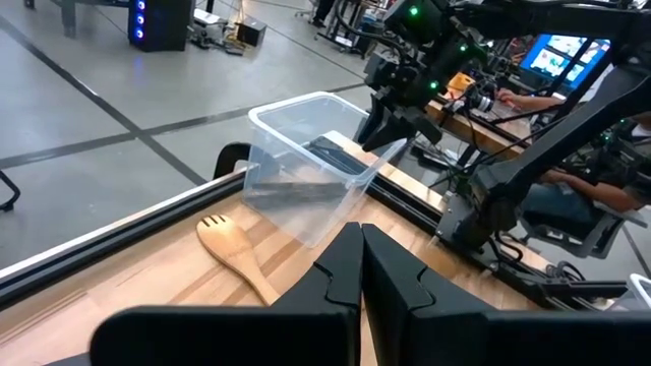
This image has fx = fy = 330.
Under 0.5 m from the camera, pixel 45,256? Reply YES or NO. YES
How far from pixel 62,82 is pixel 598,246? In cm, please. 327.5 cm
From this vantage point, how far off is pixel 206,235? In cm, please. 44.0 cm
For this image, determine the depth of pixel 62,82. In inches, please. 82.0 in
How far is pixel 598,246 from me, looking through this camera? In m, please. 1.689 m
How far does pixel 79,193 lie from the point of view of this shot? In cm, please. 145.6 cm
